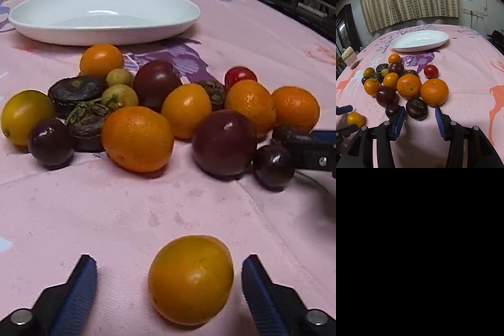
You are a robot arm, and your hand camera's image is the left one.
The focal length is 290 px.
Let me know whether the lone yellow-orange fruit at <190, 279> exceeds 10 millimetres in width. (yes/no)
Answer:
yes
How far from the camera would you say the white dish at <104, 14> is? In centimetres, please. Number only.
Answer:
36.2
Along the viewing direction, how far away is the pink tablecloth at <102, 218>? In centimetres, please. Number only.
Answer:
15.1
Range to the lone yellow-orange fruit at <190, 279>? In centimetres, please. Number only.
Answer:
10.3
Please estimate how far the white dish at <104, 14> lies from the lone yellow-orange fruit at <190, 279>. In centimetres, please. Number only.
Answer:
40.1
